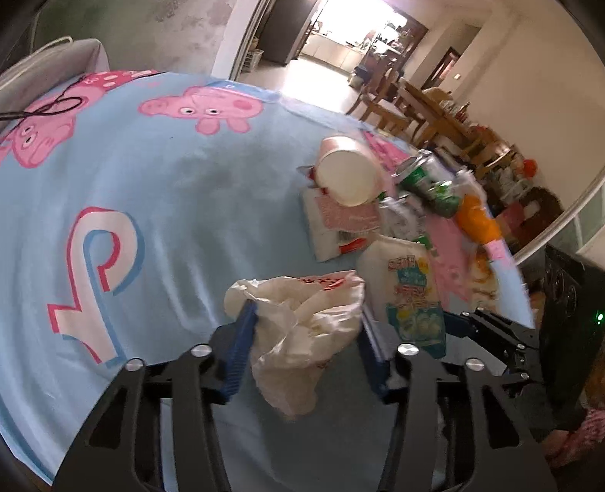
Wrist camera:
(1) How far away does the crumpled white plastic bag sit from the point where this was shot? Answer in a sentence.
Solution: From the viewpoint of this photo, the crumpled white plastic bag is 10.0 cm away.
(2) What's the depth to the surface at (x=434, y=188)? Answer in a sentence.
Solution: From where the picture was taken, the surface at (x=434, y=188) is about 27.8 cm away.
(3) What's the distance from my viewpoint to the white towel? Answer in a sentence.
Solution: I don't see the white towel anywhere in the frame.
